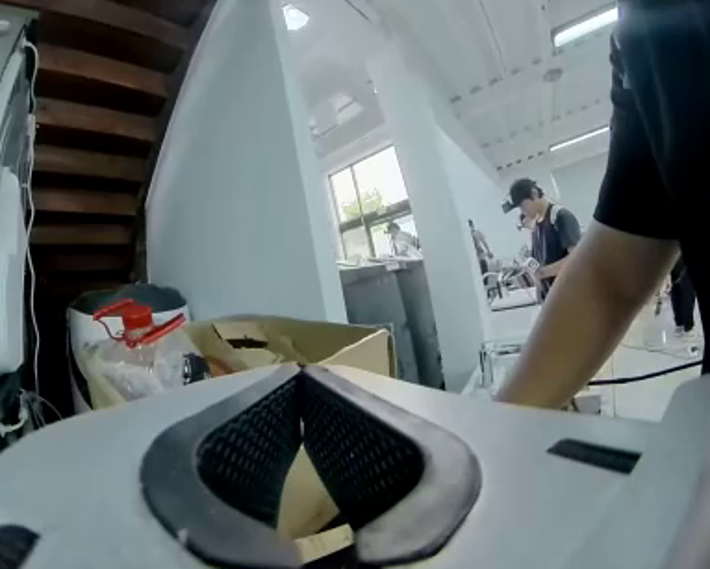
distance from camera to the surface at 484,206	5.01 m.
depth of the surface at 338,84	2.57 m.
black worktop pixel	Black worktop not found.
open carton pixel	295,345
